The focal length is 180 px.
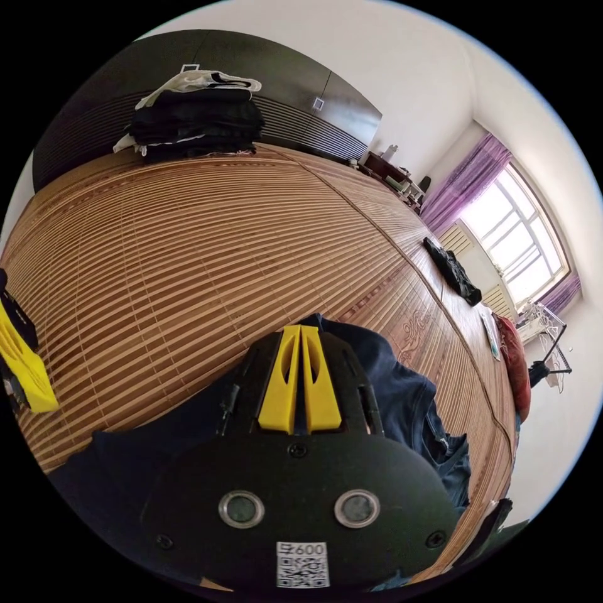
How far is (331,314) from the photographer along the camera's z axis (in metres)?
0.236

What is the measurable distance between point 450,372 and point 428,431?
16.2 cm

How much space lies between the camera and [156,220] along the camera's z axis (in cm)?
19.3

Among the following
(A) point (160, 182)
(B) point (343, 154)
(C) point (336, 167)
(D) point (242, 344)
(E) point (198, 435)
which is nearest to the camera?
(E) point (198, 435)

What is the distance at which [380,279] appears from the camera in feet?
1.063

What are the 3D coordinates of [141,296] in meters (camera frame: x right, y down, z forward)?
(-0.171, -0.013, 0.147)

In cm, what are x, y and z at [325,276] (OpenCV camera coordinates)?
(4.2, -4.9, 26.6)

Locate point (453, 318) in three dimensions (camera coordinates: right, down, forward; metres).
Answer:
(0.460, 0.029, 0.408)

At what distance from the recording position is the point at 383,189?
1035 millimetres

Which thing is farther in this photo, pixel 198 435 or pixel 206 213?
pixel 206 213

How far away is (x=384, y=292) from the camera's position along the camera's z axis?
0.307 m

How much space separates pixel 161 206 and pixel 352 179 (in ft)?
2.893

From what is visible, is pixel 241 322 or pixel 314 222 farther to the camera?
pixel 314 222

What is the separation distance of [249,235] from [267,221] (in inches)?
2.21

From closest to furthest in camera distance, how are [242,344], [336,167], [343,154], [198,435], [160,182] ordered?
1. [198,435]
2. [242,344]
3. [160,182]
4. [336,167]
5. [343,154]

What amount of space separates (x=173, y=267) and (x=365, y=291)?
0.932ft

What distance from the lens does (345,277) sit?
28.2 centimetres

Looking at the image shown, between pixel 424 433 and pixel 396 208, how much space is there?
104.0 centimetres

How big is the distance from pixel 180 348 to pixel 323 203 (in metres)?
0.429

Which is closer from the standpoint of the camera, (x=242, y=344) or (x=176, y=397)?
(x=176, y=397)

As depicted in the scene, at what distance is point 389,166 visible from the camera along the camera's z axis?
1321mm

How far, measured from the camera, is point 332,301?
246 mm

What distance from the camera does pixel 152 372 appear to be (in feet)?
0.406
